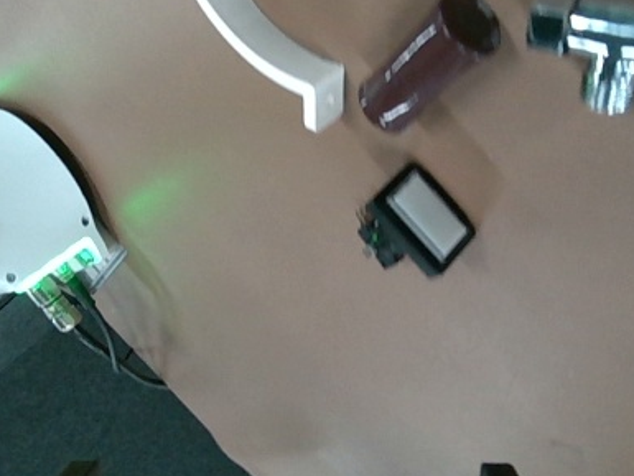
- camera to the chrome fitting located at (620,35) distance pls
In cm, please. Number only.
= 21
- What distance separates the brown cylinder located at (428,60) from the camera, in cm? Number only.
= 24
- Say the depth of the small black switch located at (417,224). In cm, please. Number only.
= 31
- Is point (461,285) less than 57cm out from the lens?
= yes
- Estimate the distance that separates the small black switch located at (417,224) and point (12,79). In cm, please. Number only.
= 39
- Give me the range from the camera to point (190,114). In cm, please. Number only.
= 41
